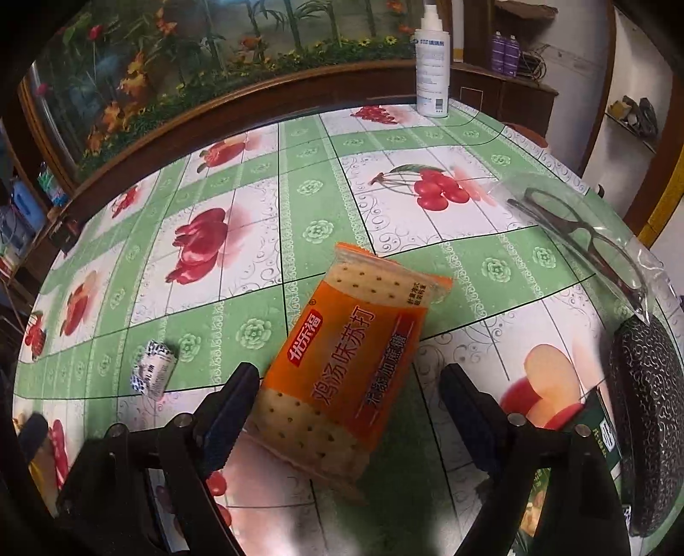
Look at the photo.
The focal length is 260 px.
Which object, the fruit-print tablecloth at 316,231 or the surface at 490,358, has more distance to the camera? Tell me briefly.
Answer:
the fruit-print tablecloth at 316,231
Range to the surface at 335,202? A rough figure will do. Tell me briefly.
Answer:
Roughly 20cm.
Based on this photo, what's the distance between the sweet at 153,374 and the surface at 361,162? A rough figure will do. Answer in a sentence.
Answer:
I'd say 24cm.
